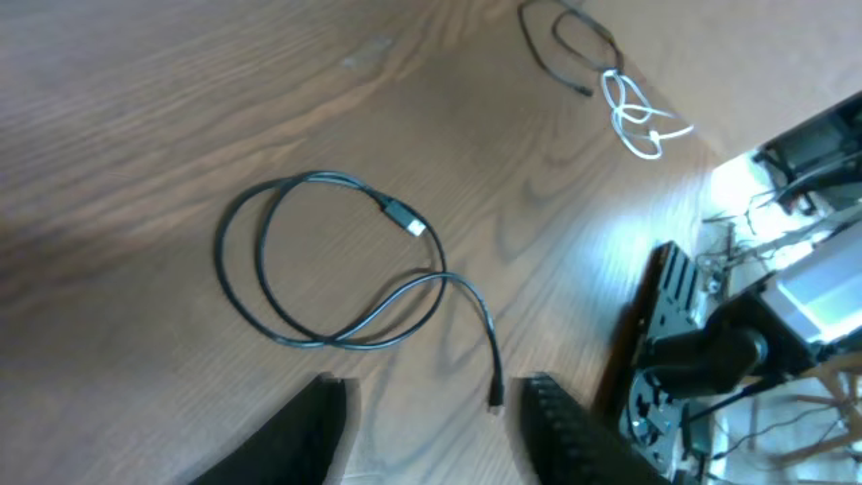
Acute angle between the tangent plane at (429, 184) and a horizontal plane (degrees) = 0
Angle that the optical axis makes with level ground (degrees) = 52
